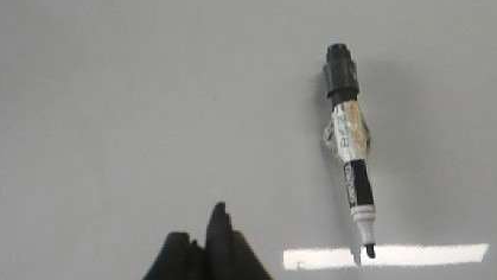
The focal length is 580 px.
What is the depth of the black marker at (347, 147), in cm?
37.2
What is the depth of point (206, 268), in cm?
11.4
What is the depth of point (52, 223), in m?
0.385
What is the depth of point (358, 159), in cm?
35.4
